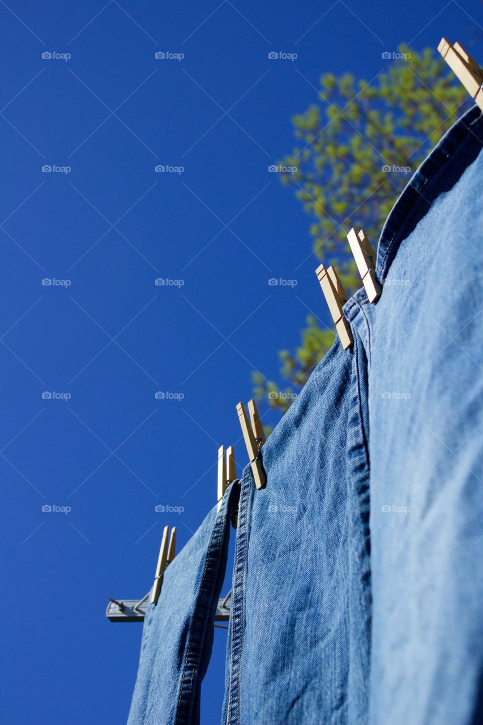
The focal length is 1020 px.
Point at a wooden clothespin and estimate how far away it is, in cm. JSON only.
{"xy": [253, 440], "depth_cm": 88.0}
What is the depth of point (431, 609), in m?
0.532
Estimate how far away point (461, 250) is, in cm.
58.3
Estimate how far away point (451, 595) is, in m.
0.525
